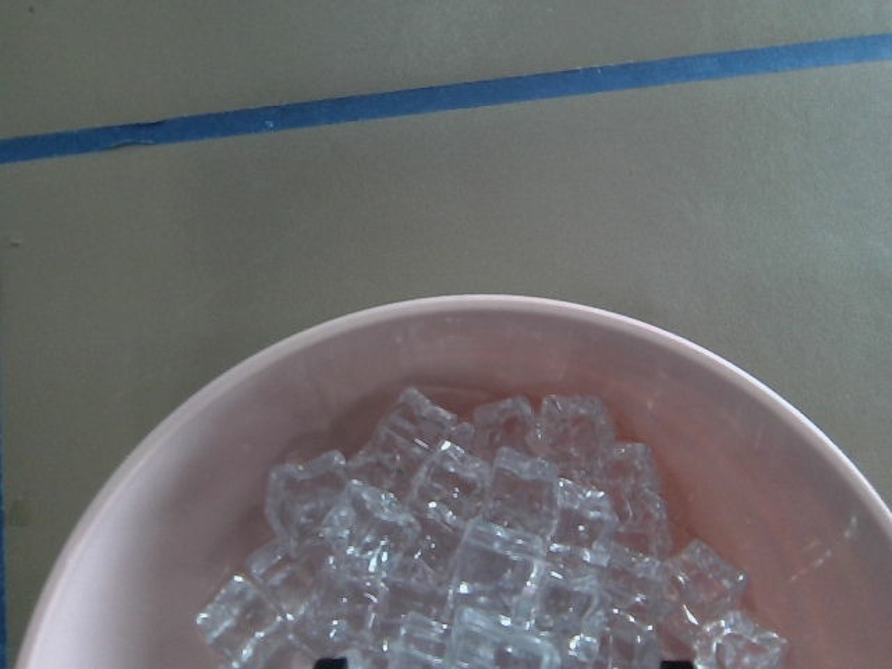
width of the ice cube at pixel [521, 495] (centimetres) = 2.0
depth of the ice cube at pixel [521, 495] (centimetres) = 19.1
